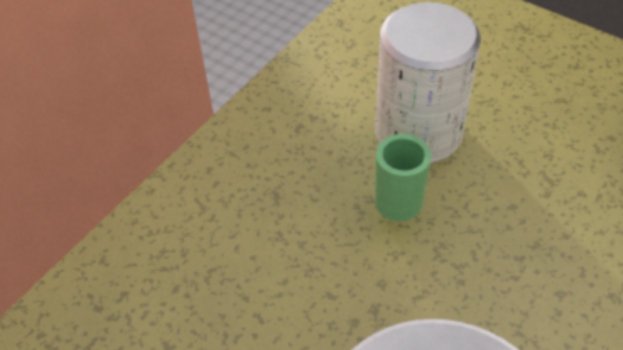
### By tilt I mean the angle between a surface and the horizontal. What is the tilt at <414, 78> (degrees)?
90

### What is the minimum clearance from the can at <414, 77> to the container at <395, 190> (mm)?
19

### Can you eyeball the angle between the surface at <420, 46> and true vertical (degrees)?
90

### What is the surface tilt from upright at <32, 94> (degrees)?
0

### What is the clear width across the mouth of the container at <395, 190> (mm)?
31

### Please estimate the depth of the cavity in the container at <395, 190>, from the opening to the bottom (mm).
54

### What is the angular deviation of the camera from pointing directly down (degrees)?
40

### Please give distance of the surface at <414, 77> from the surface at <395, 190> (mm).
83

